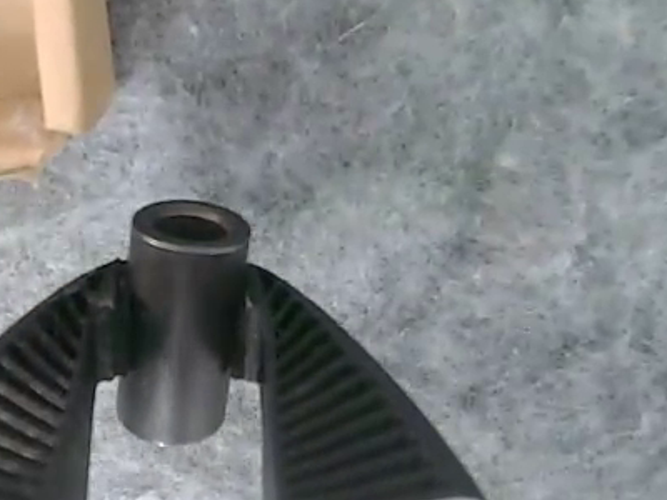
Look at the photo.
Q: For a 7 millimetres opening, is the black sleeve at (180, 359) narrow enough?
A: nope
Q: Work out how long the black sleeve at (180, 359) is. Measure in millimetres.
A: 40 millimetres
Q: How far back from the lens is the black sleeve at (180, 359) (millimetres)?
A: 118 millimetres
